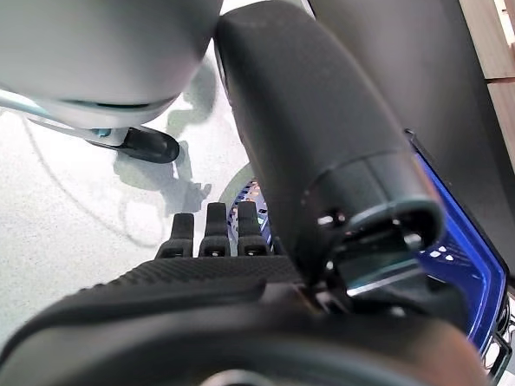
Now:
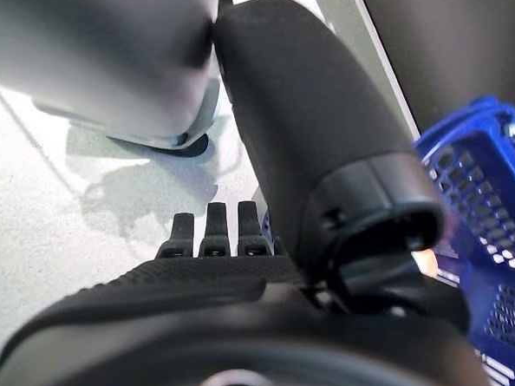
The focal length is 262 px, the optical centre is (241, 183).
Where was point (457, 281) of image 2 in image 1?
hidden
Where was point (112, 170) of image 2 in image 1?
[96, 171]
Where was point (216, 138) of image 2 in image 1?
[185, 144]
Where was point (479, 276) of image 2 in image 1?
hidden
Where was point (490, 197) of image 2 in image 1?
hidden
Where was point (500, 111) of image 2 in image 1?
hidden
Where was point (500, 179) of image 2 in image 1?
hidden
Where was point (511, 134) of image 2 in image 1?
hidden
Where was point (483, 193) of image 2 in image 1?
hidden
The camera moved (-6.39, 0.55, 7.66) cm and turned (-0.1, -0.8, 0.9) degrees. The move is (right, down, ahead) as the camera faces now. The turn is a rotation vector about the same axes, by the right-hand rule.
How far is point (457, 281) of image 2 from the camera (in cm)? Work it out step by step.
In image 1: hidden, so can't triangulate
Depth by eye ≈ 50.2 cm
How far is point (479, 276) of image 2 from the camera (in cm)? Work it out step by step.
In image 1: hidden, so can't triangulate
Depth by eye ≈ 48.1 cm
